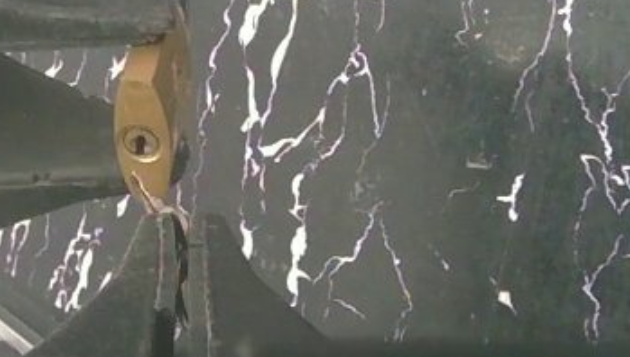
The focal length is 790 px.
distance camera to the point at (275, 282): 14.0 inches.
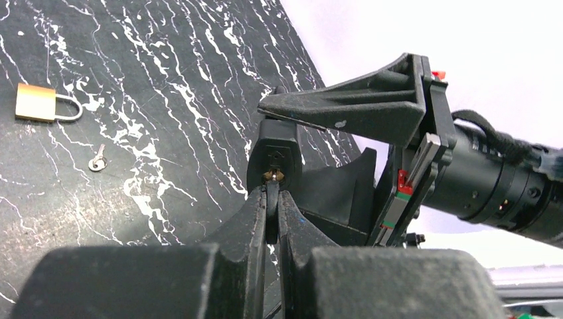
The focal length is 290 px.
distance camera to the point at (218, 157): 17.0 inches.
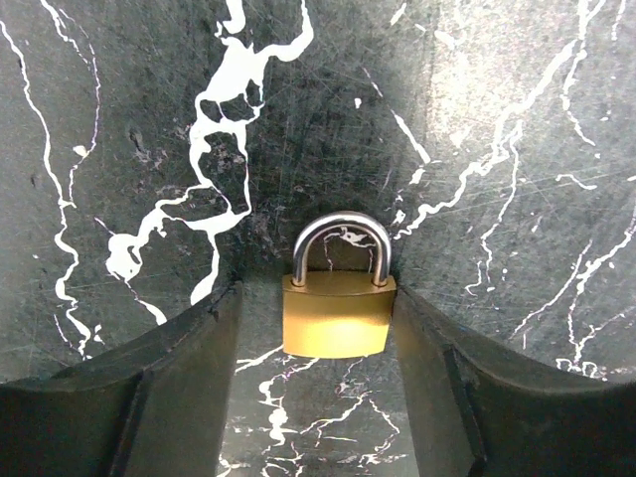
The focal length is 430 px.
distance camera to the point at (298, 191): 4.9 inches.
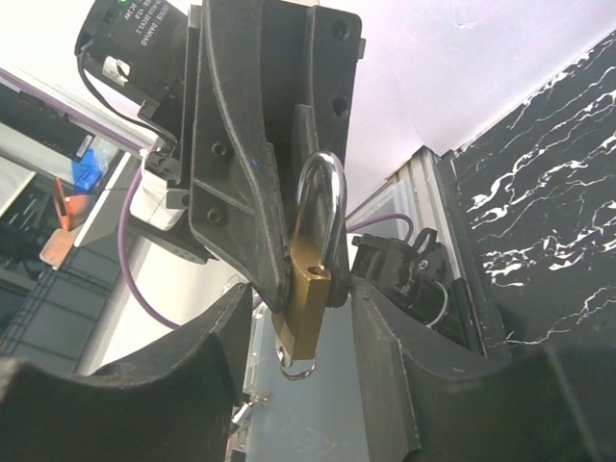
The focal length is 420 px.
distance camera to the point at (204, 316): 4.2 inches.
